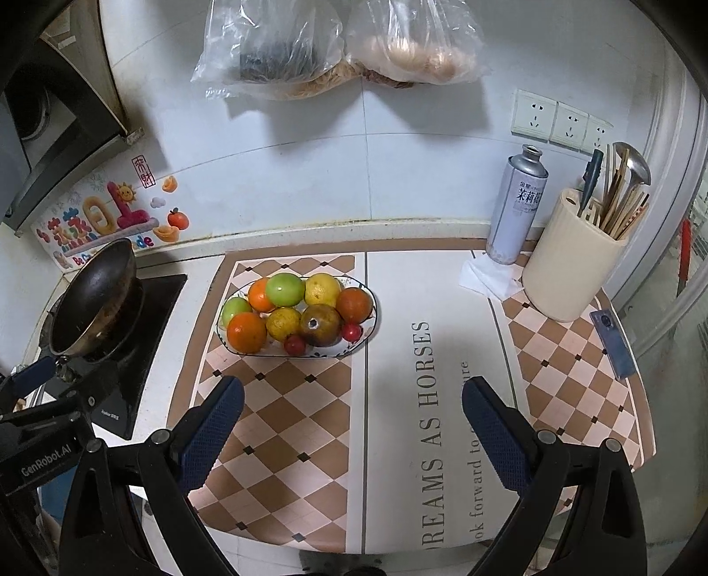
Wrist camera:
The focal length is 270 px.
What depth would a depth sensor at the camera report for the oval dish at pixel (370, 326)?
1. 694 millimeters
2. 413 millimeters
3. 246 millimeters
2.
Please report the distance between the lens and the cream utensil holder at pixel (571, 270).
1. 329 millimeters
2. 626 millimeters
1.
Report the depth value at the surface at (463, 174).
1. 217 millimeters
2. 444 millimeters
2.
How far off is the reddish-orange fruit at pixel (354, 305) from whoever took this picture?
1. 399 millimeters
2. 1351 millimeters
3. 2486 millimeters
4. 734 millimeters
1.
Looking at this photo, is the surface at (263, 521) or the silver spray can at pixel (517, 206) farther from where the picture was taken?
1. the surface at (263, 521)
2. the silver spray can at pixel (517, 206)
2.
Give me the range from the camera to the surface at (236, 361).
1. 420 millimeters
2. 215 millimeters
1.
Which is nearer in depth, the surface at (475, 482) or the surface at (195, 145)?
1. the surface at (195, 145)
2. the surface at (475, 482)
2.
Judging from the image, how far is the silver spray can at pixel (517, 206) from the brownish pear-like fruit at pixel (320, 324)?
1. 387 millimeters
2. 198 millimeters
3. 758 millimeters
1.
